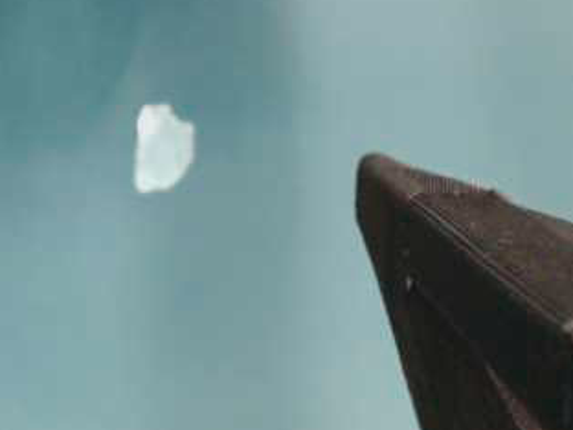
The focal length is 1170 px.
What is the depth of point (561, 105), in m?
0.244
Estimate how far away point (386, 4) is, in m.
0.246
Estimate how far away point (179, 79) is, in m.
0.244
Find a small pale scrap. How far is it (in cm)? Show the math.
Pixel: (164, 153)
Edges: (164, 105), (164, 190)
Size in the image = 190 - 105 = 85 px
True size ≈ 1.8 cm
Depth = focal length * true size / size in the image = 1170 * 1.8 / 85 = 24.8 cm
